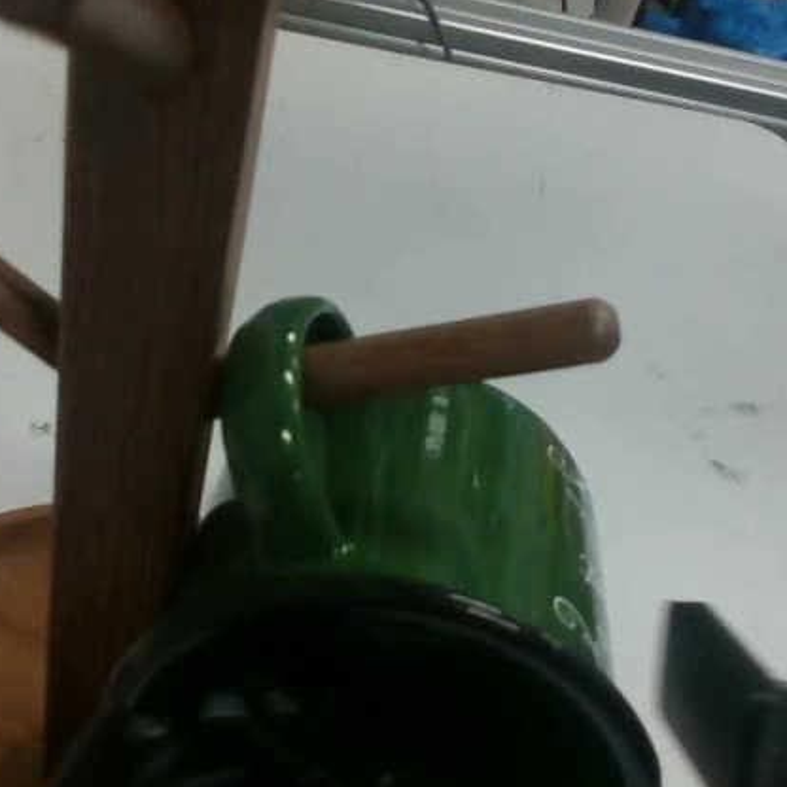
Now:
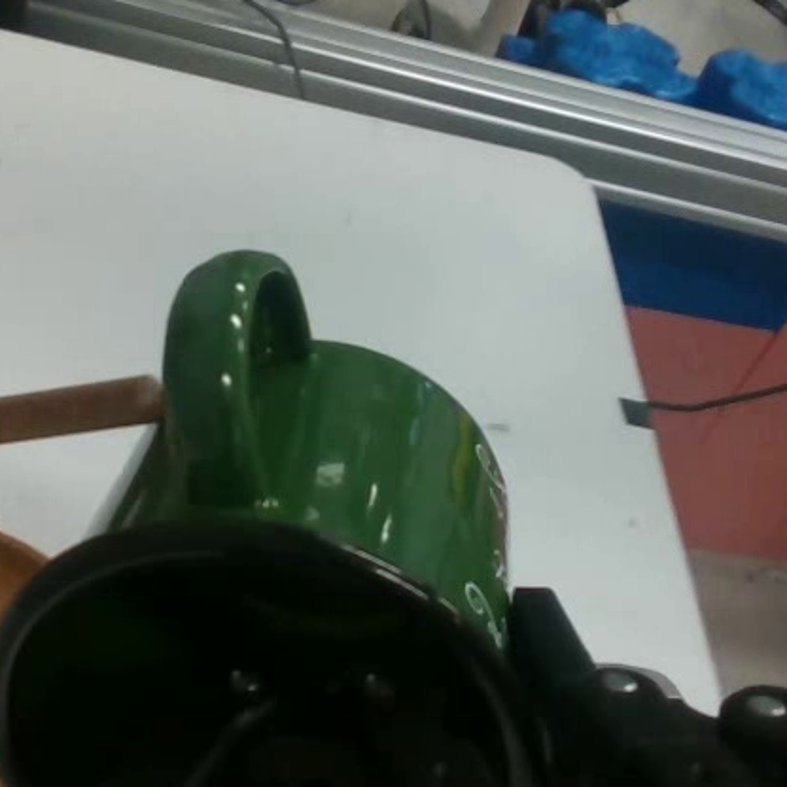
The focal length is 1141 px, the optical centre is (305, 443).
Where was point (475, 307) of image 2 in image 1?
[696, 279]
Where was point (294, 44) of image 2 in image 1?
[441, 21]
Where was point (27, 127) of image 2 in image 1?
hidden
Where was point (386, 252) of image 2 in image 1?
[589, 223]
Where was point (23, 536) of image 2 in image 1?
hidden
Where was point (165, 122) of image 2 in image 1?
[335, 94]
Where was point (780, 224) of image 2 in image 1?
out of view
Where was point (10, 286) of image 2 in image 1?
hidden
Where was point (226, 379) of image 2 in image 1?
moved
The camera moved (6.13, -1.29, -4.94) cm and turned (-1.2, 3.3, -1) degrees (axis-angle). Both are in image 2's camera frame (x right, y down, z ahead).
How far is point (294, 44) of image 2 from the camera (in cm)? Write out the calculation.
In image 1: (441, 21)
Lens distortion: small
Corrected for the turn = (441, 21) rotated by (1.2, -3.3, 1) degrees = (383, -2)
Disparity in x = 383 - 294 = 89 px
Pixels from centre = 383 - 305 = 78 px
Depth = (focal length * move right - pixels from centre * move ahead) / disparity = (1141 * 6.13 - 78 * (-4.94)) / 89 = (6994.33 - (-385.32)) / 89 = 7379.65 / 89 = 82.9 cm
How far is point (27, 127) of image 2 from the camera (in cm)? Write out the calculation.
In image 1: hidden, so can't triangulate
Depth by eye ~ 59.0 cm
